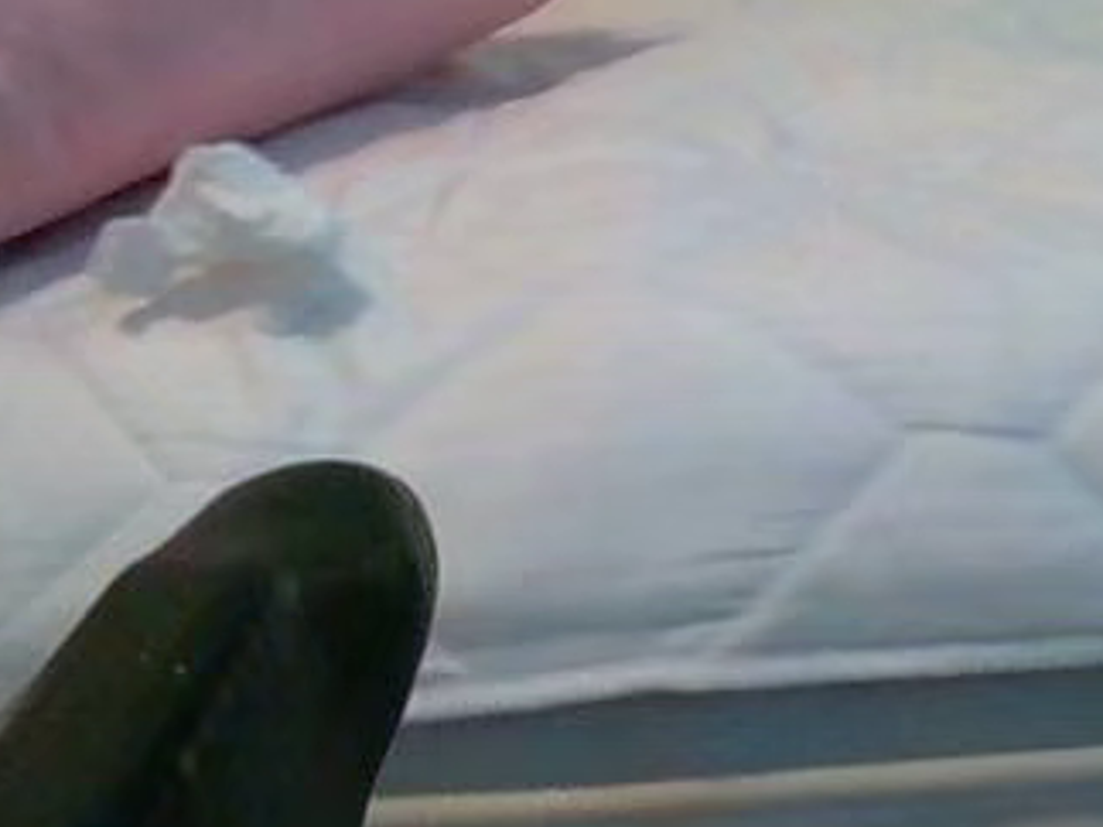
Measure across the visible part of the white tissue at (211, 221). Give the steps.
Actual size ≈ 3.7 cm
Edges: (200, 147), (219, 268)
Size in pixels = sqrt((219 - 200)^2 + (268 - 147)^2) = 122 px
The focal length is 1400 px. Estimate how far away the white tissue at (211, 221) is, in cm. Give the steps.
Distance = focal length * actual size / size in pixels = 1400 * 3.7 / 122 = 42.5 cm
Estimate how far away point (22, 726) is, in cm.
6.7
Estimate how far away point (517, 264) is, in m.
0.42
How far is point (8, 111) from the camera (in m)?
0.40
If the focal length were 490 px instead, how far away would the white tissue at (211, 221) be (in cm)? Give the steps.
Distance = focal length * actual size / size in pixels = 490 * 3.7 / 122 = 14.9 cm
